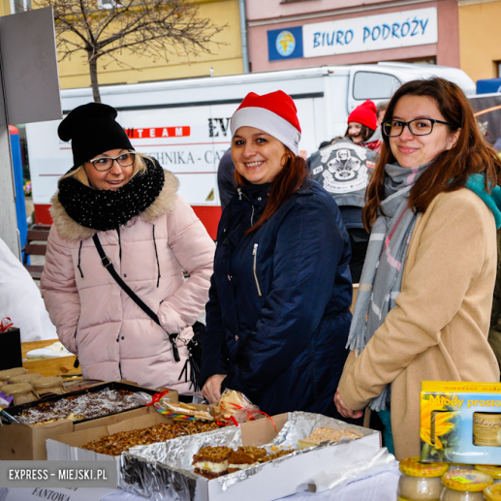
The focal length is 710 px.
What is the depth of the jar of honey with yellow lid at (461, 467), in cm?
159.9
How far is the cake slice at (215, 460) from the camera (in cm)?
184.5
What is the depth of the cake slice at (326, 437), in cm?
196.7
